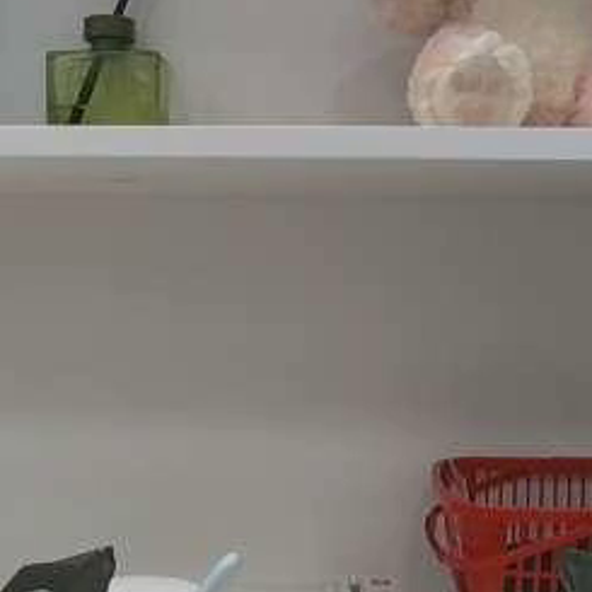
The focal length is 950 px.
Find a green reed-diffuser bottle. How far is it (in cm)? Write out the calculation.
Position in the image: (114, 83)
Opposite edges: (47, 70), (167, 70)
Apparent size = 167 − 47 = 120 px
Real size ≈ 9.4 cm
Depth = focal length × real size ÷ apparent size = 950 × 9.4 ÷ 120 = 74.4 cm
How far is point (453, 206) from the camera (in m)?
0.747
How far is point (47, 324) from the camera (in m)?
0.774
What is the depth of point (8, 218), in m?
0.771
